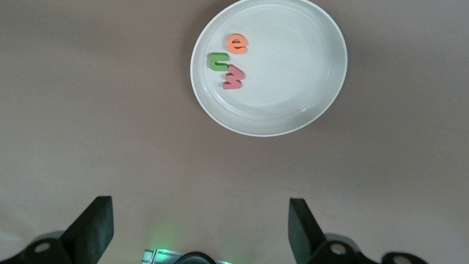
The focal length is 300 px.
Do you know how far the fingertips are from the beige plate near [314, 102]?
29.0 centimeters.
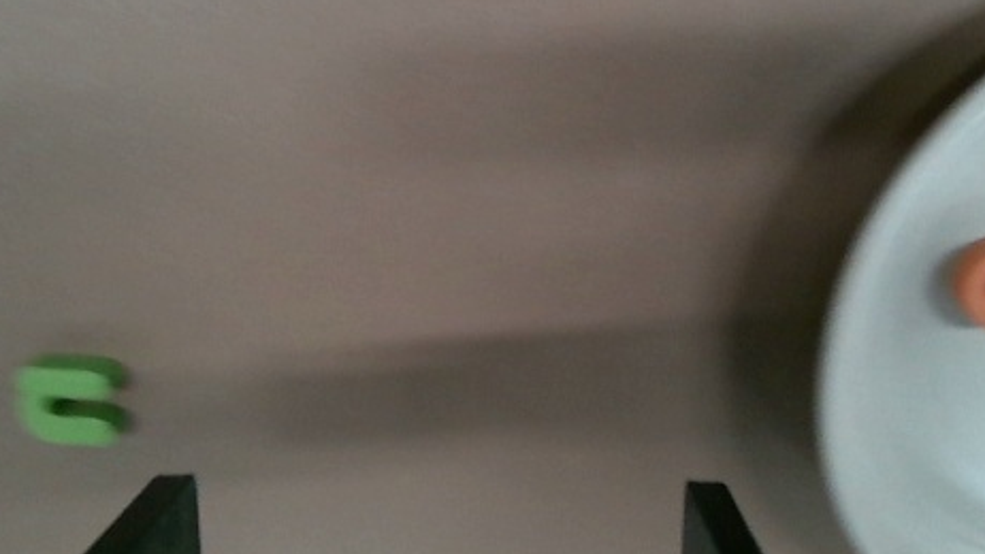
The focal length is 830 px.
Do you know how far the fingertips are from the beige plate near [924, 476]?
14.8 centimeters.
